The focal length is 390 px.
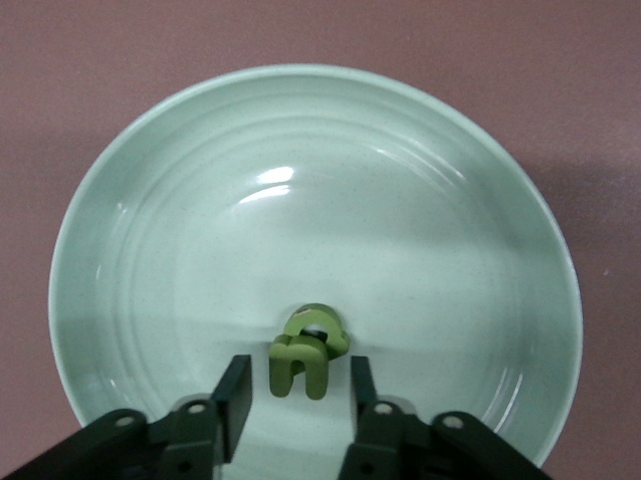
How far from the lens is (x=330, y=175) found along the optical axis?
154mm

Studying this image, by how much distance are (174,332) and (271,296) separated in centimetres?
4.9

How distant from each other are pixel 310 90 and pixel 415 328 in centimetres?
10.2

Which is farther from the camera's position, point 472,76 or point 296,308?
point 296,308

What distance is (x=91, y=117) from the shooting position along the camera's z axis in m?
0.166

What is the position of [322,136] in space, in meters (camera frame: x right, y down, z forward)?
(0.001, -0.040, 0.149)

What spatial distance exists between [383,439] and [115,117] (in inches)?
6.30

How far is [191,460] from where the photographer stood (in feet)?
0.285

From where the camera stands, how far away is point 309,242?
0.160 m

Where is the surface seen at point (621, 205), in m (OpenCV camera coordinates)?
(0.115, -0.013, 0.147)

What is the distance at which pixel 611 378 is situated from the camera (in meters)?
0.159

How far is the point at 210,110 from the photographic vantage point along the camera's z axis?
0.141 meters

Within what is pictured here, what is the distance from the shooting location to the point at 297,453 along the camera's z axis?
179 mm

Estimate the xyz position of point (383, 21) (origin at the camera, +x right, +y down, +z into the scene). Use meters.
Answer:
(0.024, -0.082, 0.146)

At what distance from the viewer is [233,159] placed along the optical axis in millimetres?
155

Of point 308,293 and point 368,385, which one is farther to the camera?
point 308,293

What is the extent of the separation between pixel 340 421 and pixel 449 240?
3.69 inches

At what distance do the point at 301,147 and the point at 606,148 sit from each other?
11.5 cm

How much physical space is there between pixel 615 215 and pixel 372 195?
0.308ft

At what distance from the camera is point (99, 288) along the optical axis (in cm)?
16.4

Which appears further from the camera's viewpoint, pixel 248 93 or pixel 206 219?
pixel 206 219
